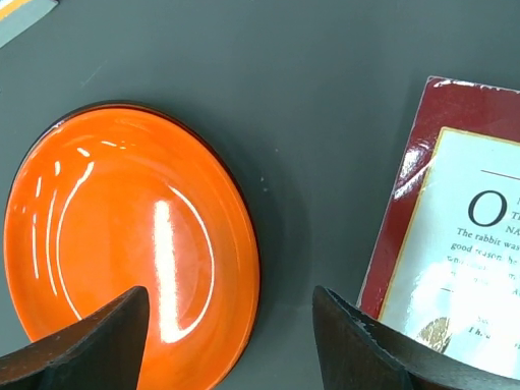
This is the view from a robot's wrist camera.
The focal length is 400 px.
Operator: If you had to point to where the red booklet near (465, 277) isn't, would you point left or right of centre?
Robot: left
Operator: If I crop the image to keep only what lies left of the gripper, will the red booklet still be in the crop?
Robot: no
